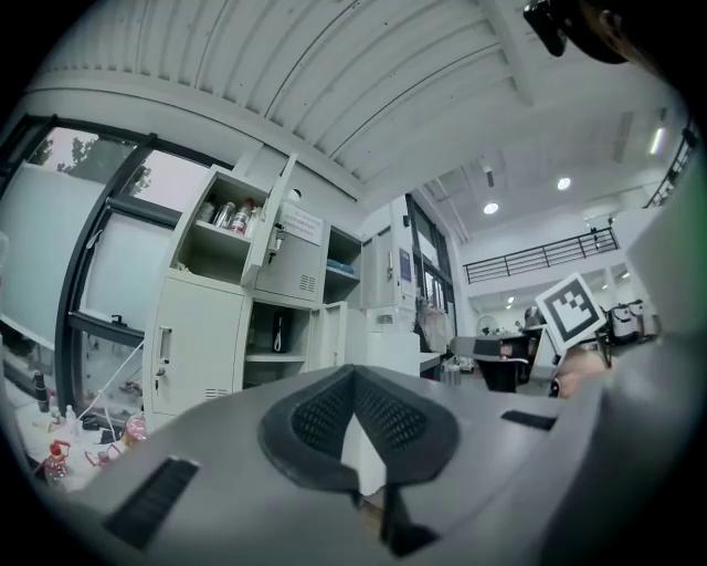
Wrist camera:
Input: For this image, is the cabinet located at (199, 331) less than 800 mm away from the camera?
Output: Yep
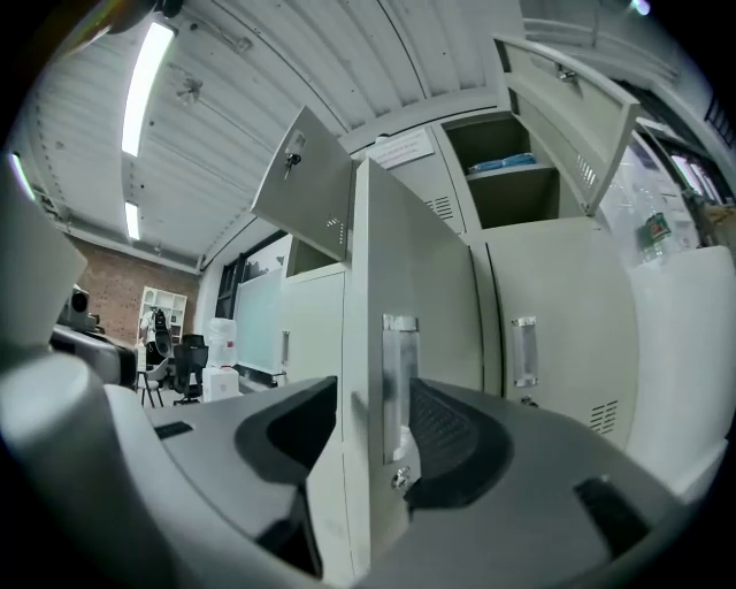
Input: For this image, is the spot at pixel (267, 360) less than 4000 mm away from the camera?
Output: Yep
